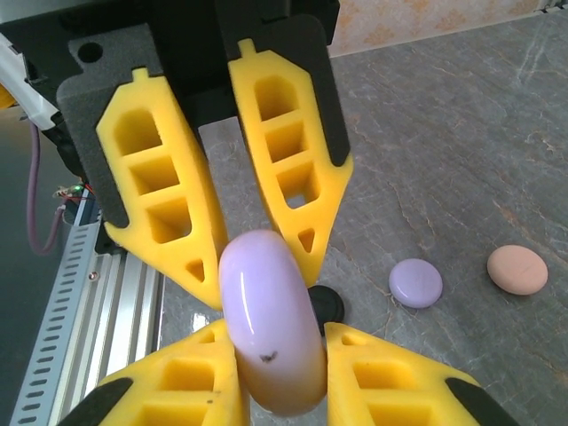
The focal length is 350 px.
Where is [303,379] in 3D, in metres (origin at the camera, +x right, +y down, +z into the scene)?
(0.004, 0.036, 0.074)

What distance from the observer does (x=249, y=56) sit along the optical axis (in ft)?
0.285

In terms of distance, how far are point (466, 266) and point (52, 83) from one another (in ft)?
1.206

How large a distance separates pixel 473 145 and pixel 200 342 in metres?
0.464

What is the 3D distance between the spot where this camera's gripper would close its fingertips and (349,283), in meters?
0.278

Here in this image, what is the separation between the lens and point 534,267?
32.0cm

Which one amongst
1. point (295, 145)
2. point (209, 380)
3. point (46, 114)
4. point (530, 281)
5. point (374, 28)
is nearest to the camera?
point (209, 380)

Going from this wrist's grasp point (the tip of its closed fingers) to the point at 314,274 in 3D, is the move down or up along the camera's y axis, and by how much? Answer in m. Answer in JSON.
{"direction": "up", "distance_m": 0.017}

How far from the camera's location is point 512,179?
40.5cm

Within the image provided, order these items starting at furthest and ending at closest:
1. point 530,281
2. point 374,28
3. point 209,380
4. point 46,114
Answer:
1. point 374,28
2. point 46,114
3. point 530,281
4. point 209,380

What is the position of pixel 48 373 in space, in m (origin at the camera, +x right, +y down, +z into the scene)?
(-0.247, 0.169, 0.355)

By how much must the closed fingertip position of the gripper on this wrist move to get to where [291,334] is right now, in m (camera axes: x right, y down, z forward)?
(0.000, -0.009, -0.021)

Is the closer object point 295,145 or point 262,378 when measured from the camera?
point 262,378

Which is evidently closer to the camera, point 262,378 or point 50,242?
point 262,378

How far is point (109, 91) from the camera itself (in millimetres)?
83

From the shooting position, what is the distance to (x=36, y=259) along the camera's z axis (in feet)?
1.470

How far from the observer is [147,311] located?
1.240 feet

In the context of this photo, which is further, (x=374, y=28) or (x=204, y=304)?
(x=374, y=28)

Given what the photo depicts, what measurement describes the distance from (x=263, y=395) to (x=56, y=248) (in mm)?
483

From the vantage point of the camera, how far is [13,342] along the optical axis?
0.383 m

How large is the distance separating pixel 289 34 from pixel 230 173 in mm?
405

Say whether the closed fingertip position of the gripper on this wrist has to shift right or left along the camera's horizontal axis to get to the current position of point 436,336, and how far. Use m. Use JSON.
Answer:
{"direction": "right", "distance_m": 0.136}

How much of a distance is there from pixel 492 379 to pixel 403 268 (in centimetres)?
11.5

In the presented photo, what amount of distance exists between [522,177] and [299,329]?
43.4 cm

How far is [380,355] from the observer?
0.072 metres

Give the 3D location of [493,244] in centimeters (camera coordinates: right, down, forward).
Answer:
(21.6, 3.6, 36.1)

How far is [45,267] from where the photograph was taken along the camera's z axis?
1.435ft
